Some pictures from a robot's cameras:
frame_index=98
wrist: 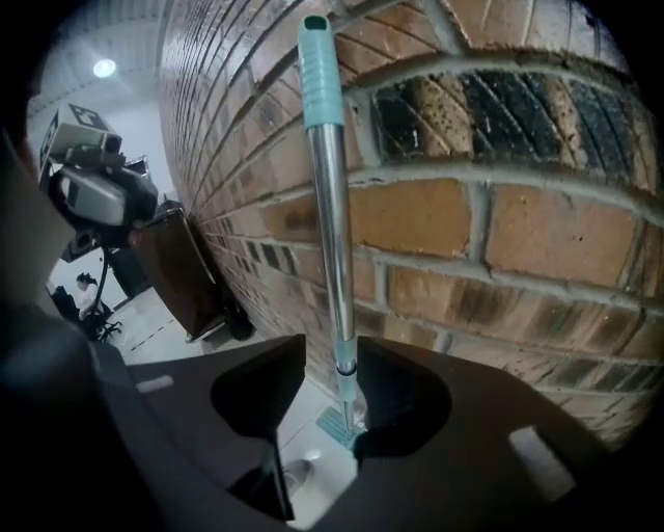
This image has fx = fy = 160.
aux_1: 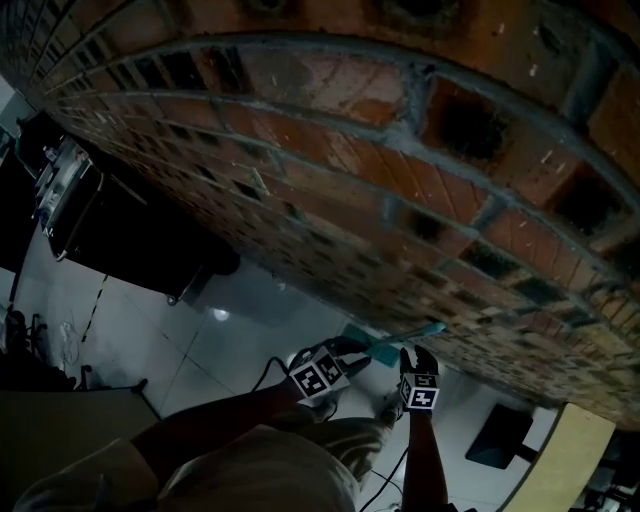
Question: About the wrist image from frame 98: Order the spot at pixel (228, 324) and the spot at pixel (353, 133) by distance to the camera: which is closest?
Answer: the spot at pixel (353, 133)

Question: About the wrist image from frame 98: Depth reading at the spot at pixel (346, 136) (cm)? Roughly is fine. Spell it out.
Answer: nine centimetres

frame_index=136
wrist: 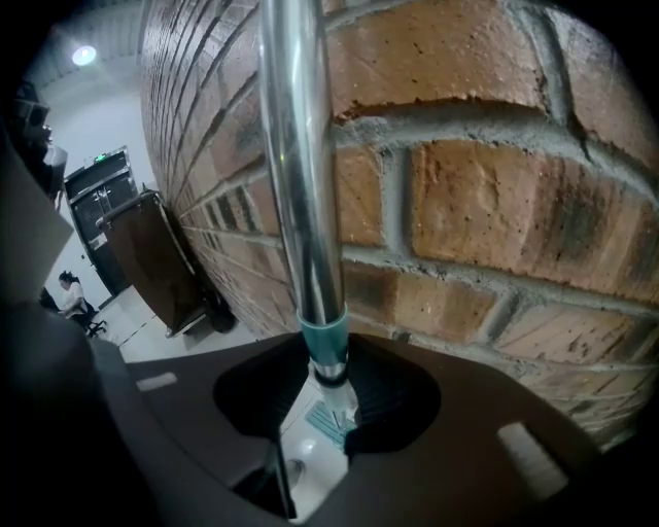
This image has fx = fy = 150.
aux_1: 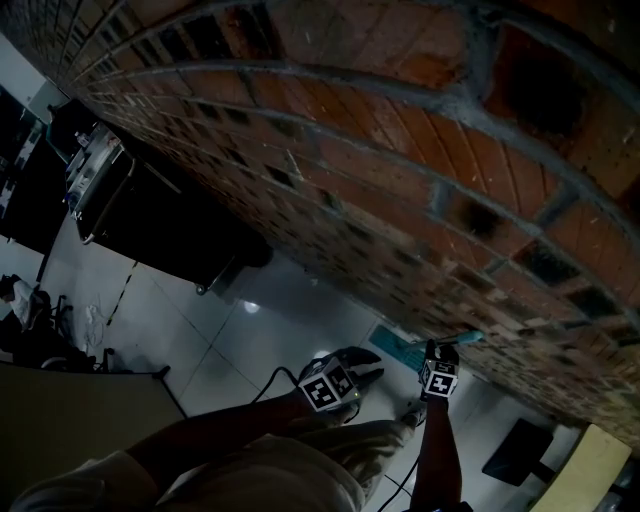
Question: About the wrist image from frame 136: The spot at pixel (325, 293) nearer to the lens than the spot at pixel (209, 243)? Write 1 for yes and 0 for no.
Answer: 1

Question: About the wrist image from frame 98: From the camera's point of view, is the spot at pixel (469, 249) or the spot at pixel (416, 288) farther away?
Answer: the spot at pixel (416, 288)

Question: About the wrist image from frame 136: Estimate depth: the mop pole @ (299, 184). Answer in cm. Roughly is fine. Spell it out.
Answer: five centimetres

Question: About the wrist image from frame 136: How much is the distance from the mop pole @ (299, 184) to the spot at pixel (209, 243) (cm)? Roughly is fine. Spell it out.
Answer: forty-three centimetres

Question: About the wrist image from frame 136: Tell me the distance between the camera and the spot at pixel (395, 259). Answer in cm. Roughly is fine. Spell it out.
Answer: eight centimetres

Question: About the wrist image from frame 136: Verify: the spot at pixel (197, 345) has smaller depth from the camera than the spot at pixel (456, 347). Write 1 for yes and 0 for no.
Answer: 0

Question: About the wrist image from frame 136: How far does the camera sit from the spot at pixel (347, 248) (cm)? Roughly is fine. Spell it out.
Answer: nine centimetres

